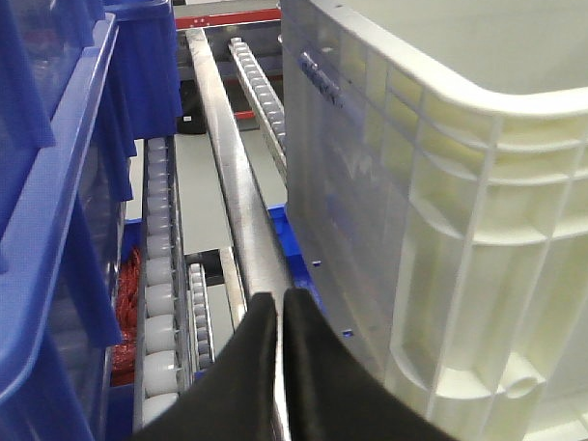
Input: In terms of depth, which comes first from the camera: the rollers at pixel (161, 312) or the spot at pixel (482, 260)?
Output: the spot at pixel (482, 260)
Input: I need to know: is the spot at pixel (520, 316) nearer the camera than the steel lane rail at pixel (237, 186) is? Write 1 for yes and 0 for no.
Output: 1
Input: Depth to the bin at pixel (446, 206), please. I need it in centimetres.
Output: about 19.4 centimetres
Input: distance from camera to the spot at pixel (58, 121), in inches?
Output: about 10.6 inches
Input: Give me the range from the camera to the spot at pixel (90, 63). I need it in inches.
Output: about 14.4 inches
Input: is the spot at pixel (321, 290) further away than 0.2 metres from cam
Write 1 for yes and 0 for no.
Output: 1
